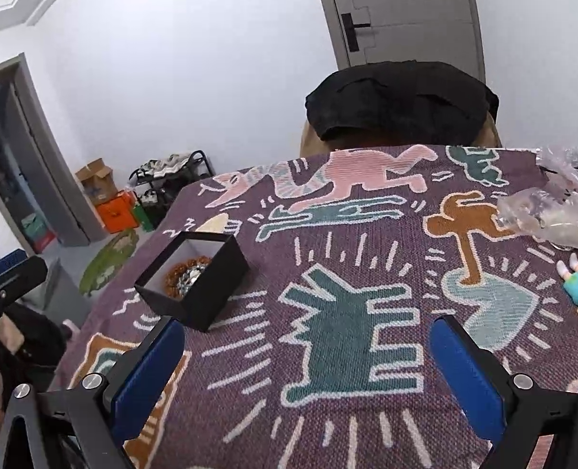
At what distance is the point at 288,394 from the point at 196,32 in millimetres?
1953

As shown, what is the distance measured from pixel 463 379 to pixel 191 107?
6.793 ft

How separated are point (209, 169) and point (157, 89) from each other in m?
0.721

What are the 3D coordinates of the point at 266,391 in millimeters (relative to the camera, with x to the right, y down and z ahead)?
(-23, 147, 248)

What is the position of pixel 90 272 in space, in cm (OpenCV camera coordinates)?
(-169.5, 32.2, 207.7)

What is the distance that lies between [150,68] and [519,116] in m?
2.238

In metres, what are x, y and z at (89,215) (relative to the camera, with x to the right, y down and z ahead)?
(-1.936, -0.186, 2.380)

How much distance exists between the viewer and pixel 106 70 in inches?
65.33

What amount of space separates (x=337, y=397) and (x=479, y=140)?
620 millimetres

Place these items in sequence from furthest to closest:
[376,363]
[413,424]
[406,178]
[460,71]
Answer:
[460,71]
[406,178]
[376,363]
[413,424]

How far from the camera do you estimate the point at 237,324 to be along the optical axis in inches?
12.83

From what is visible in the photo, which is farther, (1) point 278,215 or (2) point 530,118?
(2) point 530,118

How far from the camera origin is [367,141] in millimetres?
698

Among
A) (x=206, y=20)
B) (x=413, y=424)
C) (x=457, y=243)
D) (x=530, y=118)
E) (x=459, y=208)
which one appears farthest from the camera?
(x=206, y=20)

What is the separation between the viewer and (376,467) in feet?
0.543

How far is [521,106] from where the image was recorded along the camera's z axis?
37.99 inches

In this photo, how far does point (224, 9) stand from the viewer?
1.351 m

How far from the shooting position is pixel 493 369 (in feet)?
0.205

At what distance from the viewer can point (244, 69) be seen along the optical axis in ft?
5.210

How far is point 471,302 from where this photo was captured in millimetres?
255

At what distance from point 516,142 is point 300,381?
5.031 ft

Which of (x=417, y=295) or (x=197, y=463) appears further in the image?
(x=417, y=295)

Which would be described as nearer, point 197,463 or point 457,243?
point 197,463
